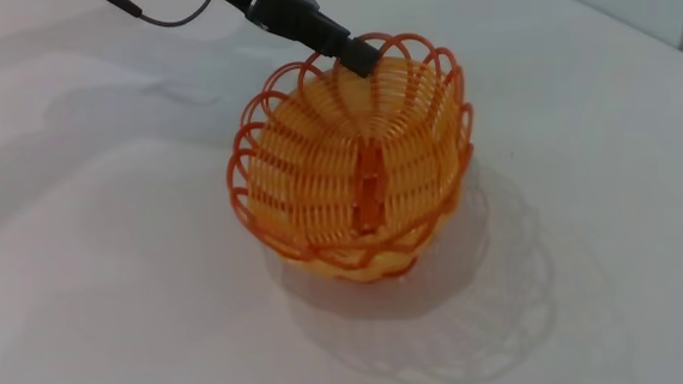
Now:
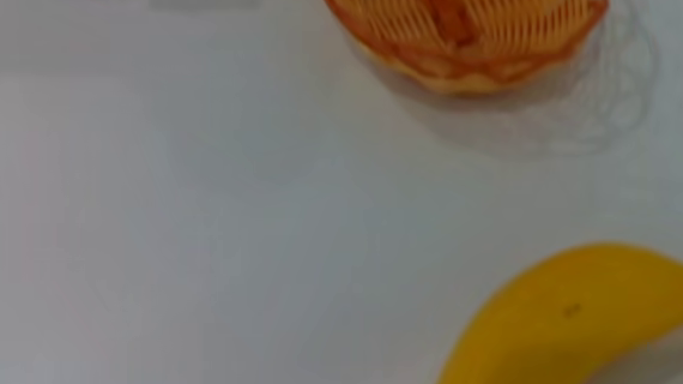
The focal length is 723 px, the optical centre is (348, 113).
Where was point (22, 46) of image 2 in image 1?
[45, 213]
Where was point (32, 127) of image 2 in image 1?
[33, 281]
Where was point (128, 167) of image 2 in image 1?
[106, 325]
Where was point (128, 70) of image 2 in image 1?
[130, 242]
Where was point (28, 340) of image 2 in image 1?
out of view
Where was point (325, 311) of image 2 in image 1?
out of view
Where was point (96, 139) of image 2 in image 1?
[85, 297]
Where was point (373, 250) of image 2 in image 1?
out of view
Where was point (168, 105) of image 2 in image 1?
[155, 275]
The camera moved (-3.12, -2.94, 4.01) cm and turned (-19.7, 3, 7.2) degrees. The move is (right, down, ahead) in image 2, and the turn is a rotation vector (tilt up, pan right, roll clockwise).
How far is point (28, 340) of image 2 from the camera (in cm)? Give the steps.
In image 1: out of view, so can't triangulate
Depth by eye ≈ 26.5 cm
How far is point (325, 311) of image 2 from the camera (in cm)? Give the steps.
In image 1: out of view, so can't triangulate
Depth by eye ≈ 25.8 cm
